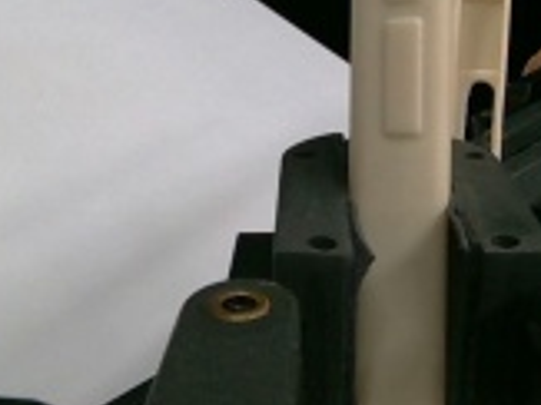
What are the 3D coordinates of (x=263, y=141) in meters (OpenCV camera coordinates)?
(-0.003, -0.035, 0.411)

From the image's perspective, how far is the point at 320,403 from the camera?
3.33 inches

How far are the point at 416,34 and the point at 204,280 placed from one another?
0.761ft

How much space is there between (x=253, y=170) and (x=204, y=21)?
15.6 centimetres

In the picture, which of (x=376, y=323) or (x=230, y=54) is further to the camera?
(x=230, y=54)

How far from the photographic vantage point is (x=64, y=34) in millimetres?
409

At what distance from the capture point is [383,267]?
9.3cm

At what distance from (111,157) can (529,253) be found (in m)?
0.286

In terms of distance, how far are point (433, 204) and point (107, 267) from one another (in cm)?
22.0

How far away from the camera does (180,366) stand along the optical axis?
0.220ft

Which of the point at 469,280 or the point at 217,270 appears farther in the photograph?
the point at 217,270

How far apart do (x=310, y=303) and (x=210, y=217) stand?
0.849 feet

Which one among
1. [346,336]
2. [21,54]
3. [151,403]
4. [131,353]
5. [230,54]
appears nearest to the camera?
[151,403]

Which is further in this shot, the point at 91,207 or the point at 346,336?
the point at 91,207

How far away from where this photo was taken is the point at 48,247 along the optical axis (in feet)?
0.946

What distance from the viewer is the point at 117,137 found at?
35.8 cm

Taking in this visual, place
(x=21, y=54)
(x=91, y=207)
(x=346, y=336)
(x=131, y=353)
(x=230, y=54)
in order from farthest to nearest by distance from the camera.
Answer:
1. (x=230, y=54)
2. (x=21, y=54)
3. (x=91, y=207)
4. (x=131, y=353)
5. (x=346, y=336)

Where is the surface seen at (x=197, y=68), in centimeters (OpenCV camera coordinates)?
(-4.3, -8.2, 44.3)

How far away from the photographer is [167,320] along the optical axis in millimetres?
285

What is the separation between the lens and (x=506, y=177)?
100 millimetres

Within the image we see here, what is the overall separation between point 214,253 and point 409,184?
9.33 inches

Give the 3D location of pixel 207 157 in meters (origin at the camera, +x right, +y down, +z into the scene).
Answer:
(-0.032, -0.023, 0.376)

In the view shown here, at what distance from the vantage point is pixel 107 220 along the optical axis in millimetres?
312
